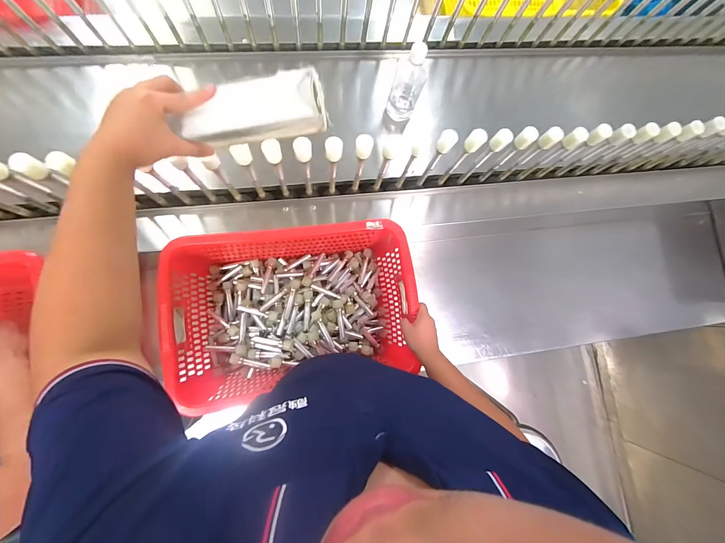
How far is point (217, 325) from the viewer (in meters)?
0.745

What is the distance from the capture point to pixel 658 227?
1.059 metres

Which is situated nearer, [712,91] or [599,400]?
[712,91]

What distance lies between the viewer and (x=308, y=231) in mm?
713

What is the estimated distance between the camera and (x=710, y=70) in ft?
2.146

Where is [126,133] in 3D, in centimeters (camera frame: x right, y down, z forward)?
(-26.7, -15.6, 35.1)

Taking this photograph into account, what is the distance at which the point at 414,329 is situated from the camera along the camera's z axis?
25.40 inches

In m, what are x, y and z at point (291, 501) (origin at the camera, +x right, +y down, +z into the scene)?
(-0.047, 0.153, 0.206)

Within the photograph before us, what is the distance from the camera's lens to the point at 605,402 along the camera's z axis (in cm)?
146.5

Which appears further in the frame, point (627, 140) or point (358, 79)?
point (358, 79)

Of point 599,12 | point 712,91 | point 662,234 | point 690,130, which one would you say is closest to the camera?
point 690,130

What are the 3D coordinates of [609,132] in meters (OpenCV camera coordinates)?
(0.436, -0.246, 0.550)

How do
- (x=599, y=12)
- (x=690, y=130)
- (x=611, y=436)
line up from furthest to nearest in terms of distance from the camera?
1. (x=611, y=436)
2. (x=599, y=12)
3. (x=690, y=130)

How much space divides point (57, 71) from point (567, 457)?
7.388 feet

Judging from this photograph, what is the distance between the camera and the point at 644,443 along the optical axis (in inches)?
52.44

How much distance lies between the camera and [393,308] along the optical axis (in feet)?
2.530

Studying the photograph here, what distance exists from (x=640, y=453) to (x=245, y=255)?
5.898 feet

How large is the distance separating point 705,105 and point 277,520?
3.159ft

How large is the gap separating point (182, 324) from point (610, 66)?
3.996 feet

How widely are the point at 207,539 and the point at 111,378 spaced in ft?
0.606

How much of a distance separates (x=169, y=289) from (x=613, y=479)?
1.955 meters

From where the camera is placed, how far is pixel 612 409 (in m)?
1.437

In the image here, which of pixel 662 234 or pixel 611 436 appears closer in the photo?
pixel 662 234
